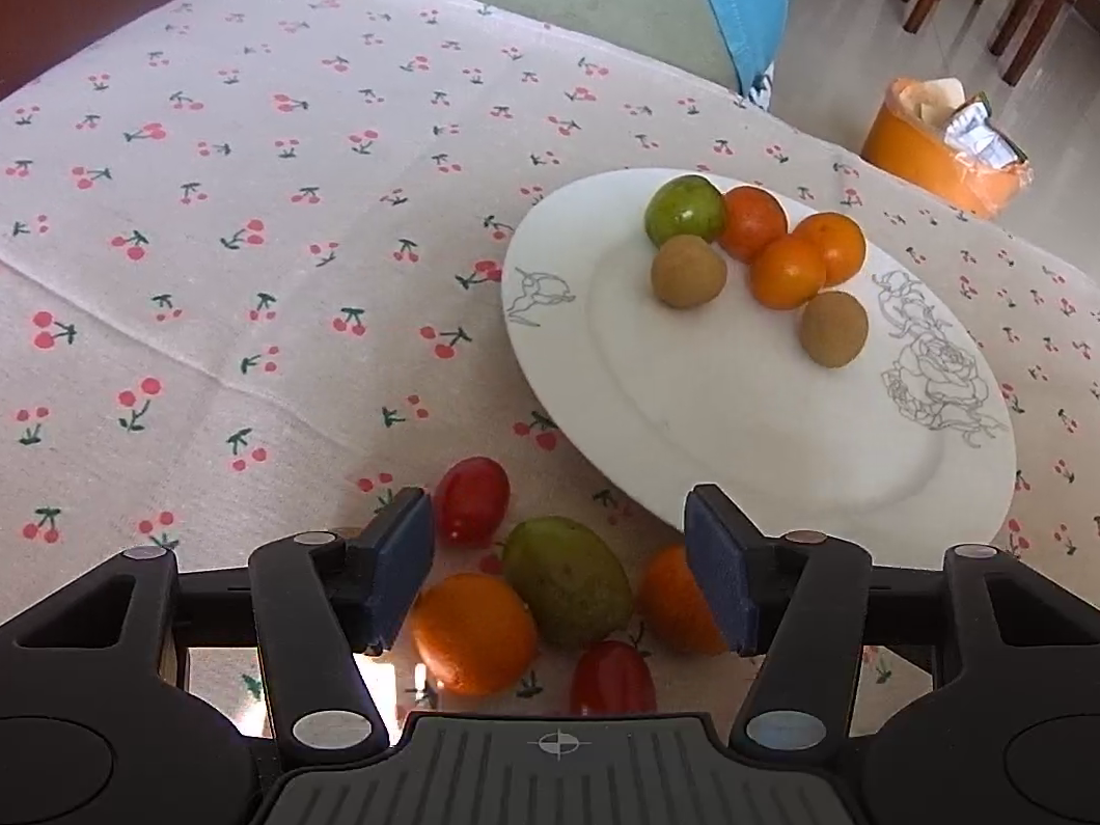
From the viewpoint of someone looking back toward the camera, is the red tomato at (470, 500) right of the brownish-green fruit at (690, 271)? yes
Subtracting the camera distance of the green fruit at (562, 571) from that of the brownish-green fruit at (690, 271), is the result negative or positive? positive
